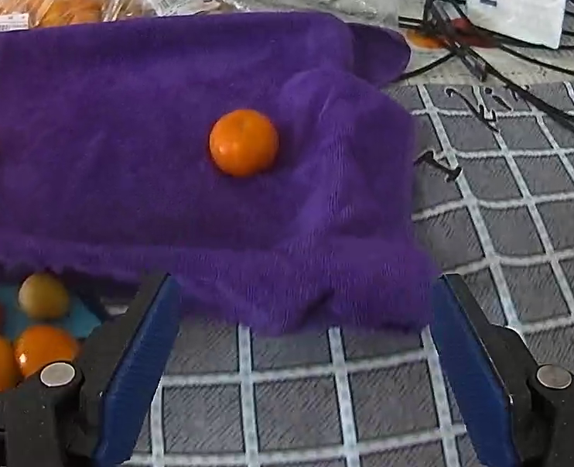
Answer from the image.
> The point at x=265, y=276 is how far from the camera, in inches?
It's 8.1 in away.
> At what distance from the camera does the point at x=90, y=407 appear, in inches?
Roughly 2.8 in from the viewpoint.
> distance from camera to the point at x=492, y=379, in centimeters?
Looks like 7.7 cm.
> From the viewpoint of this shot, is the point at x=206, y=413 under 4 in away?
no
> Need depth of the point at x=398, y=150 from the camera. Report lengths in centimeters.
It's roughly 25.2 cm from the lens.
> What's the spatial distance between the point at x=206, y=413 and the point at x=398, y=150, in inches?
About 6.6 in.
